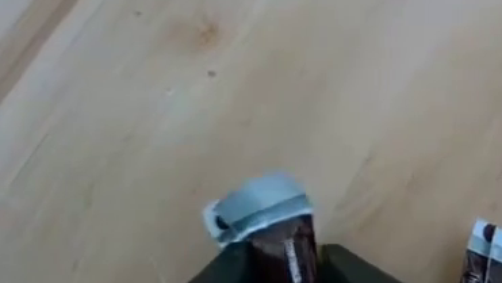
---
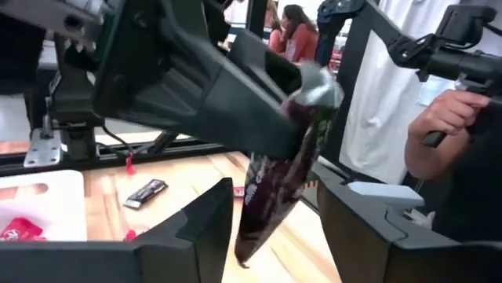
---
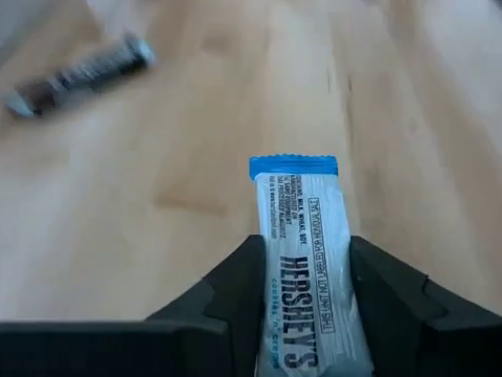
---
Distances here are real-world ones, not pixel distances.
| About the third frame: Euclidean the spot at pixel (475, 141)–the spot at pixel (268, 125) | 4.1 inches |
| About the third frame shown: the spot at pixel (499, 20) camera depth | 9.5 inches |
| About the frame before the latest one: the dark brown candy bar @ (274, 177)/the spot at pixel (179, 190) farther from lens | The spot at pixel (179, 190) |
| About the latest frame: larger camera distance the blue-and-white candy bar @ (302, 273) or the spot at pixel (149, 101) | The spot at pixel (149, 101) |
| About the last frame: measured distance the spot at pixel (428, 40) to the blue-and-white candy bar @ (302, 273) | 8.4 inches |
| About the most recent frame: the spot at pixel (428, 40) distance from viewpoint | 8.9 inches |
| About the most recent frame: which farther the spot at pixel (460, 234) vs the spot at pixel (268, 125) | The spot at pixel (268, 125) |
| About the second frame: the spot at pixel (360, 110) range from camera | 89.2 inches |
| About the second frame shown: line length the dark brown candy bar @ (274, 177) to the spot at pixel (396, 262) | 1.6 inches |
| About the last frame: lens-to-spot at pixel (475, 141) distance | 6.4 inches |
